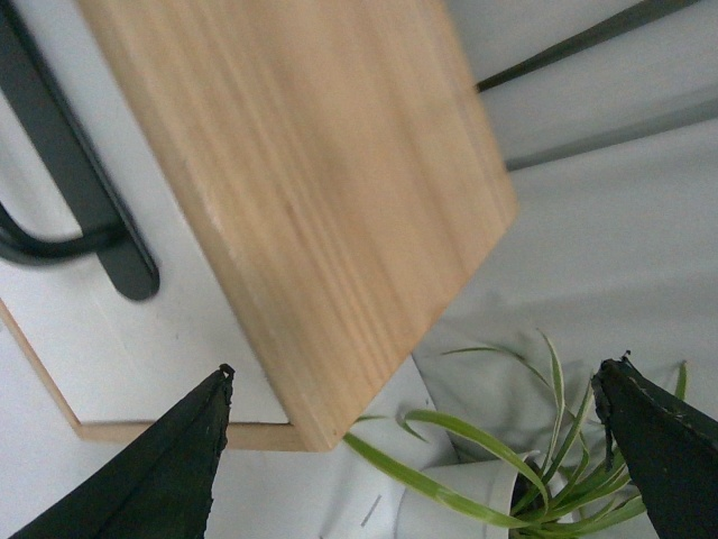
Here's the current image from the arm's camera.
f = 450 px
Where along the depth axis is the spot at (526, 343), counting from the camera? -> 17.4 inches
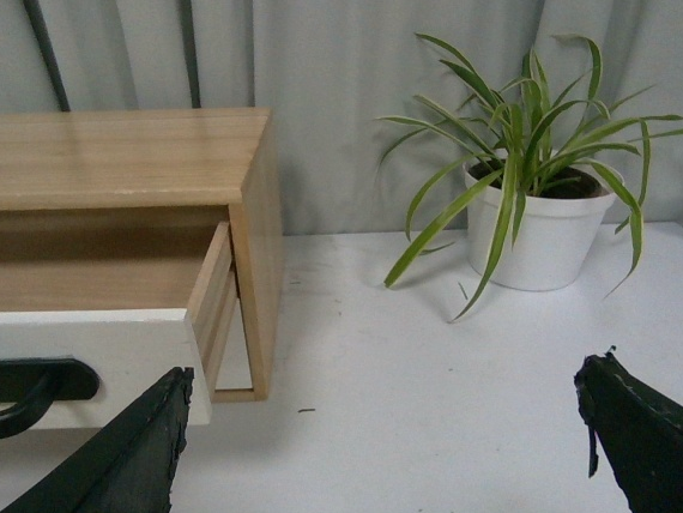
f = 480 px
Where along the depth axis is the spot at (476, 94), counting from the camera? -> 24.3 inches
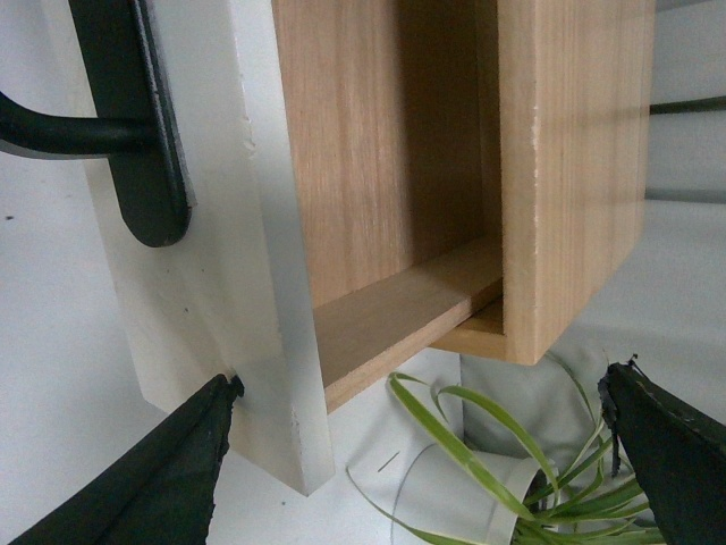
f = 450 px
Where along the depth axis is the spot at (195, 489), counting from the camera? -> 3.2 inches
